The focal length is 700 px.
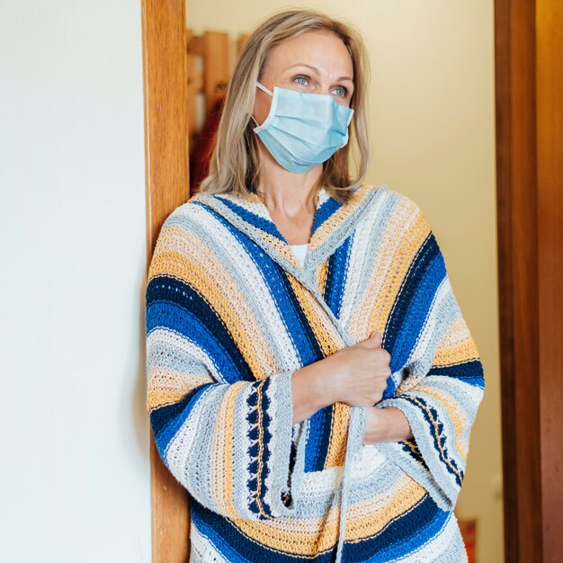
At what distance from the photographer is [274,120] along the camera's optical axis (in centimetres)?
123

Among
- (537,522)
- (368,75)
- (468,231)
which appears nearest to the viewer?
(368,75)

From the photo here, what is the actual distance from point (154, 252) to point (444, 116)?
1524 mm

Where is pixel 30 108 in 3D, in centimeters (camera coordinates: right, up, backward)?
(-38, 26, -106)

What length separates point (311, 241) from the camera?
1.19m

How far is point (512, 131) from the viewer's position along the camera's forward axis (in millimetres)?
1832

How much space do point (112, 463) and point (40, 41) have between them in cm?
68

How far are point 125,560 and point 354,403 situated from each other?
468mm

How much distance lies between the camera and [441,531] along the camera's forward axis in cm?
117

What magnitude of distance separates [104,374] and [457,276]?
1.52 m

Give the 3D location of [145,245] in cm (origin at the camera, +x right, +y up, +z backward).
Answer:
(-23, 6, -117)

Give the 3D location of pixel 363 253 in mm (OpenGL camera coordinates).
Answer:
(142, 49, -1201)

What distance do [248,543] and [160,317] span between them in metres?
0.38

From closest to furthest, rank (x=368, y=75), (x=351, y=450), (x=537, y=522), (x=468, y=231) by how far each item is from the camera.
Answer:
(x=351, y=450) → (x=368, y=75) → (x=537, y=522) → (x=468, y=231)

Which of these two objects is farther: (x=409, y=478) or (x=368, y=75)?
(x=368, y=75)

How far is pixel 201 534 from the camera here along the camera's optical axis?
1147mm

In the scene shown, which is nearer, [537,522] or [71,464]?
[71,464]

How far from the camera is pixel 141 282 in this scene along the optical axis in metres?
1.17

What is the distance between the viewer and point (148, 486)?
118 cm

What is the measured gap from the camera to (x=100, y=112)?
1114mm

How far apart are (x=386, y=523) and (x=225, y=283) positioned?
1.51 ft

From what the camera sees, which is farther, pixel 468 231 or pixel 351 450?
pixel 468 231

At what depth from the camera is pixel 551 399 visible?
1.80 meters
